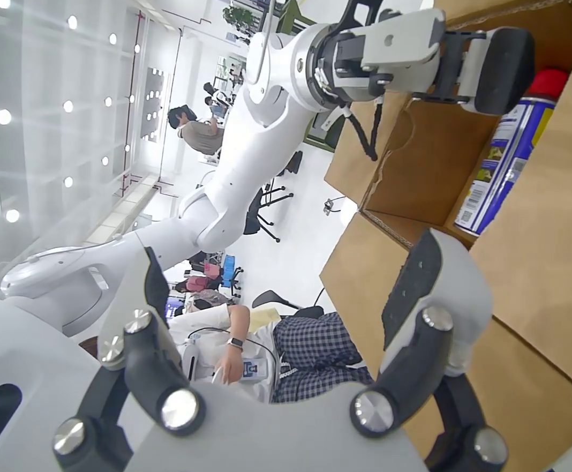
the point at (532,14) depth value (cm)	17.7
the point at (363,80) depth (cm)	18.4
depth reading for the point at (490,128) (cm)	34.8
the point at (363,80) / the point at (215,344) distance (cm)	94.8
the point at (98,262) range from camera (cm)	41.5
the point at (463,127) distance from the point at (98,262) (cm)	59.7
